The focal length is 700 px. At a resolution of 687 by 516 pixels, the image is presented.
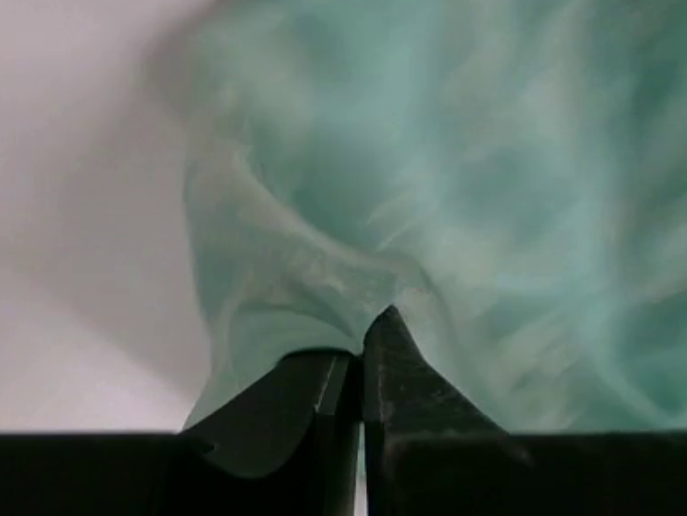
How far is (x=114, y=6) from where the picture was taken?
24.0 cm

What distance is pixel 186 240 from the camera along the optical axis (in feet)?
0.86

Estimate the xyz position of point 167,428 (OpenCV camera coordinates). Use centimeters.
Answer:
(-6.7, 6.4, 26.9)

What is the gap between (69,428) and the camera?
10.17 inches

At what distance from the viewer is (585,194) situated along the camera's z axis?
34.3cm

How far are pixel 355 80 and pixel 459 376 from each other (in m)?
0.15

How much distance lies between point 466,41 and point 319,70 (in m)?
0.07

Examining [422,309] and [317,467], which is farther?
[422,309]

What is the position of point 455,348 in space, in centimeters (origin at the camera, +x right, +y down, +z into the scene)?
(5.5, 4.4, 33.7)

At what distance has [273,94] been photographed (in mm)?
279

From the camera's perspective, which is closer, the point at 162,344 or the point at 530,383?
the point at 162,344

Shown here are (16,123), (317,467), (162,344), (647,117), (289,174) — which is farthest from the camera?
(647,117)

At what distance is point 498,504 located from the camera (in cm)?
3.2

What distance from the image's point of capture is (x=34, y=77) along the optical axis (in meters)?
0.24

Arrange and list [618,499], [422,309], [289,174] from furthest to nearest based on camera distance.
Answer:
[422,309]
[289,174]
[618,499]

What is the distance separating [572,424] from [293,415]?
291 millimetres

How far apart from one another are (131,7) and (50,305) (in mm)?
107

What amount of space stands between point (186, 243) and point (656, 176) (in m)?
0.25

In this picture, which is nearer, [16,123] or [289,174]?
[16,123]

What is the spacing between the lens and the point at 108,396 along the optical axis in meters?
0.26

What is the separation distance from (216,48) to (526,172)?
0.16 meters

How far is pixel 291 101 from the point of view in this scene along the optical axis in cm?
28.3

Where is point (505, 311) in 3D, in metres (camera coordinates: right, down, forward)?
(0.081, 0.026, 0.341)
